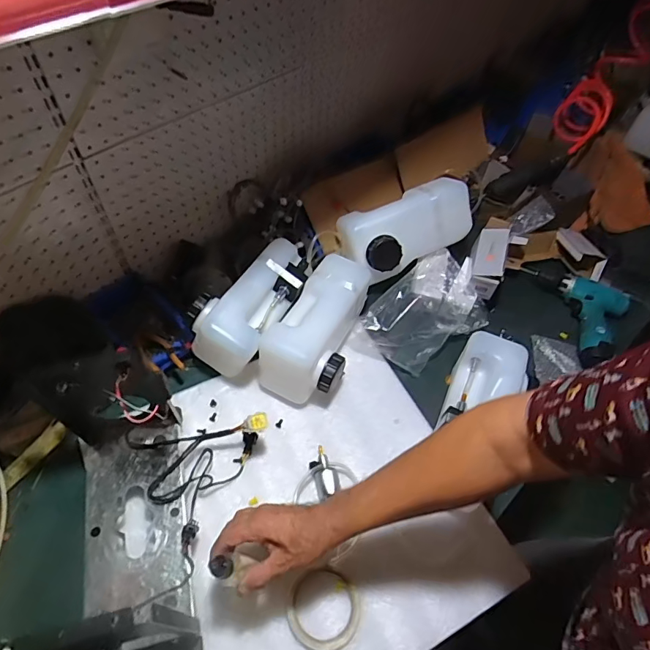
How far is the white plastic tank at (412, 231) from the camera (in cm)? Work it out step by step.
Edge pixels: (339, 252), (470, 201)
Real size: about 28.5 cm
Size in pixels = sqrt((470 - 339)^2 + (252 - 201)^2) = 141 px
Focal length: about 450 px
Distance = focal length * real size / size in pixels = 450 * 28.5 / 141 = 91.0 cm
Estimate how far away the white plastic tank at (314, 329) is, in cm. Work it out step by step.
Edge pixels: (343, 256), (282, 399)
Real size: about 27.9 cm
Size in pixels = sqrt((343 - 282)^2 + (399 - 256)^2) = 155 px
Distance = focal length * real size / size in pixels = 450 * 27.9 / 155 = 81.0 cm
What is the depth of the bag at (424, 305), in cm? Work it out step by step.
Edge pixels: (369, 337), (471, 263)
Real size: about 24.1 cm
Size in pixels = sqrt((471 - 369)^2 + (337 - 263)^2) = 126 px
Distance = focal length * real size / size in pixels = 450 * 24.1 / 126 = 86.1 cm
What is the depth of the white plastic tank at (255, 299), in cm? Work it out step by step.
Edge pixels: (292, 243), (206, 364)
Real size: about 26.6 cm
Size in pixels = sqrt((292 - 206)^2 + (364 - 243)^2) = 148 px
Distance = focal length * real size / size in pixels = 450 * 26.6 / 148 = 80.9 cm
